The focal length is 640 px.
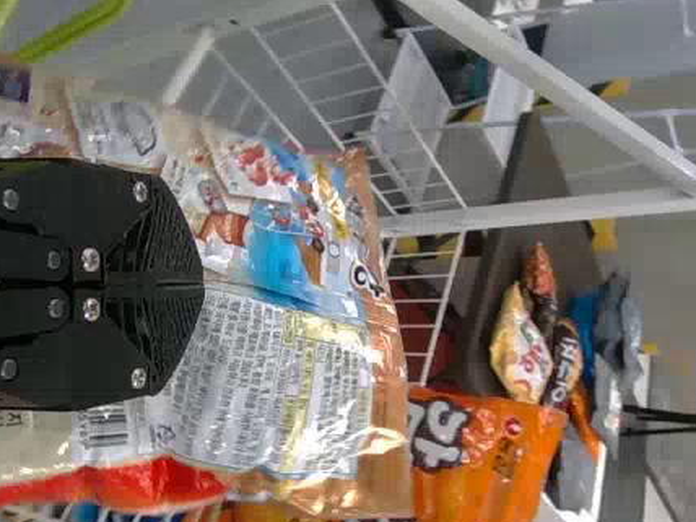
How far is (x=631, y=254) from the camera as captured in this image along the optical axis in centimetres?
195.0

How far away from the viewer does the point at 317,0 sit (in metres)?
0.433

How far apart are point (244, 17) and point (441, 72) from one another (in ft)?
7.889

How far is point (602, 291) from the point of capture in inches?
63.71

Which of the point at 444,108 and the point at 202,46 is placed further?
the point at 444,108

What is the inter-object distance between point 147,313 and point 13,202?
0.142ft

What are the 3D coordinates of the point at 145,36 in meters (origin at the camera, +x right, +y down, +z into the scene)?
(-0.157, -0.176, 0.523)

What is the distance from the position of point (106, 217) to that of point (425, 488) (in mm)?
318

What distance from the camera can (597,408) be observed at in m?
1.532

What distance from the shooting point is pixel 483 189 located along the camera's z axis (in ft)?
7.677

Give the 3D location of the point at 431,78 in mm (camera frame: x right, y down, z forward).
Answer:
(333, -722, 2537)

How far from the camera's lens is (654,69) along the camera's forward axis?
212.2 centimetres

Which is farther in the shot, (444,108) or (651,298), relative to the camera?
(444,108)

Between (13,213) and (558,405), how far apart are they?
4.867ft

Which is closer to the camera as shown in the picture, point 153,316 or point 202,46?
point 153,316

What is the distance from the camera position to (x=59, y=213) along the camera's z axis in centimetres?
12.2

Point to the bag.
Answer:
[288, 366]

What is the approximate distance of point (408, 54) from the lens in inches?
94.96
